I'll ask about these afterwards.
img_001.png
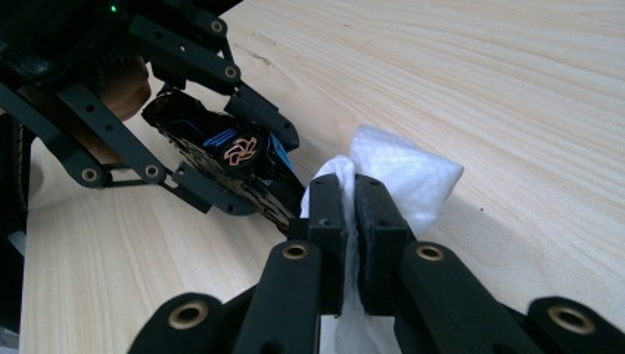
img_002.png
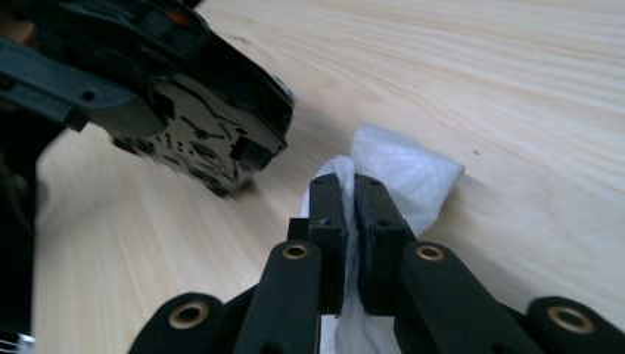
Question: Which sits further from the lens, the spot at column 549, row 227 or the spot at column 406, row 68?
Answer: the spot at column 406, row 68

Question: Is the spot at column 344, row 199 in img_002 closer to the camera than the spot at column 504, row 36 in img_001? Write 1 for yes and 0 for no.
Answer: 1

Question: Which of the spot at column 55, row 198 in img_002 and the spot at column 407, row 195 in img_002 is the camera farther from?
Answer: the spot at column 55, row 198 in img_002

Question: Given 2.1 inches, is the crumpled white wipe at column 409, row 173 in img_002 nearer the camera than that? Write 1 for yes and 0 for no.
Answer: 0

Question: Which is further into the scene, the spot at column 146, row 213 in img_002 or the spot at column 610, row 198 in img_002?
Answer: the spot at column 146, row 213 in img_002

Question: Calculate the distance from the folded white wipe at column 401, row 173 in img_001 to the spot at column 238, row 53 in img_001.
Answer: 12.5 inches

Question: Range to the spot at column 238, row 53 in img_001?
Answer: 14.1 inches

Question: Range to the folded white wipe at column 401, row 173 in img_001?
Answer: 3.7 inches

